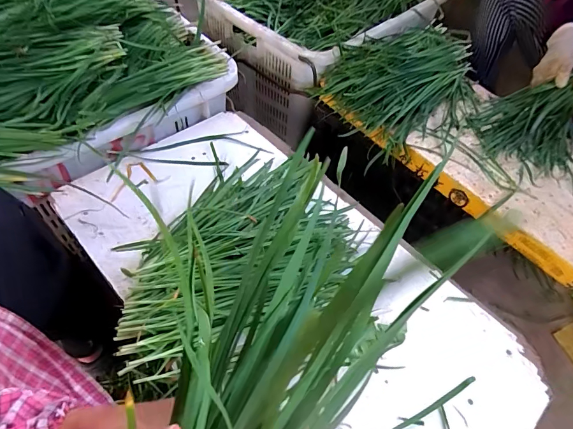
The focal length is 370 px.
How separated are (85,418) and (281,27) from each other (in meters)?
0.927

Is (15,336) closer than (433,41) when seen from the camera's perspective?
Yes

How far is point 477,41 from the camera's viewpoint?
1054 mm

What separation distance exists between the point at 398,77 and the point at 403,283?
0.465 meters

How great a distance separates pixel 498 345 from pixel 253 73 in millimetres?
781

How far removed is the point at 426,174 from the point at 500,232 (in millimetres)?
170

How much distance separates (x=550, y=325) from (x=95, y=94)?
3.428 feet

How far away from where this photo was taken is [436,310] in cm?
55.1

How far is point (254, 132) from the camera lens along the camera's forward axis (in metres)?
0.738

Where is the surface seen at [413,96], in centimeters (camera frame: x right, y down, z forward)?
(26.7, -24.7, 78.7)

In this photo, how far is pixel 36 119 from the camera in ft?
1.920

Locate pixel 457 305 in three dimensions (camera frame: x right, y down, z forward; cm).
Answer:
(25.6, 13.7, 55.9)

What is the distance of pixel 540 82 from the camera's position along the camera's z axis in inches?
33.06

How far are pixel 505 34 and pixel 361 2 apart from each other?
15.24 inches

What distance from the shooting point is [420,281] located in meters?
0.568

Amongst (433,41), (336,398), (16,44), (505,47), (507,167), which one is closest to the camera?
(336,398)

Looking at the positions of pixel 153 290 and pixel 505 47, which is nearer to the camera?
pixel 153 290

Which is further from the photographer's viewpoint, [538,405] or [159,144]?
[159,144]

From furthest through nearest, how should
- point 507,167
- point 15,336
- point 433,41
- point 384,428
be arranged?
1. point 433,41
2. point 507,167
3. point 384,428
4. point 15,336

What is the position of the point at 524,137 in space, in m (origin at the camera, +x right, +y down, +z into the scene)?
(0.483, -0.156, 0.763)

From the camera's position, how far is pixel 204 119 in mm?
742

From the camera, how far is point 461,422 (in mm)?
458

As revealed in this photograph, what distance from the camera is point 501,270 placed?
93.1cm
